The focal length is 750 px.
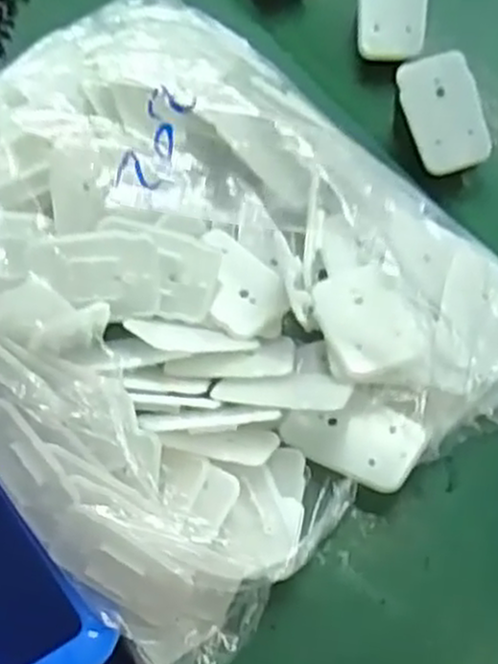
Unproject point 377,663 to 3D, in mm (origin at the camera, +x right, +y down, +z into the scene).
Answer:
(65, 164, 356)

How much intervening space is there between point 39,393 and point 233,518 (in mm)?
112

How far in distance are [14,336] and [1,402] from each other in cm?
4.1

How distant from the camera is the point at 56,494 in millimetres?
337

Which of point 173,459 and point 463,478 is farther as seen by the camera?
point 463,478

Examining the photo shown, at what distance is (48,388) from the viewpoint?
0.36 meters

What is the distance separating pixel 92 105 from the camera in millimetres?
431

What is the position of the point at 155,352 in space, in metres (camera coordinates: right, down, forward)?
(-0.050, 0.013, 0.403)

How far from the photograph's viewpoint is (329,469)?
38.8 centimetres

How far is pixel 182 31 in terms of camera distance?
0.48m

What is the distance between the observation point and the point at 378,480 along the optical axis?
15.00 inches

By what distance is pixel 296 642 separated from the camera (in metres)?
0.35

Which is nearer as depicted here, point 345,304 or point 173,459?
point 173,459

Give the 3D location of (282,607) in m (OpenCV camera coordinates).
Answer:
(0.017, 0.137, 0.358)

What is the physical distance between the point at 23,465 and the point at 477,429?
0.779ft

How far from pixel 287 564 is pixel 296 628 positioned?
1.47 inches

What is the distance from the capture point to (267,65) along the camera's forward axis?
1.607 ft

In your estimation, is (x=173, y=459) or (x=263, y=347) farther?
(x=263, y=347)

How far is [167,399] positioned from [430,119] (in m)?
0.24

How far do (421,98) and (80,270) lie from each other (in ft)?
0.77

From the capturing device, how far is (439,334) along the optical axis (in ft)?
1.31
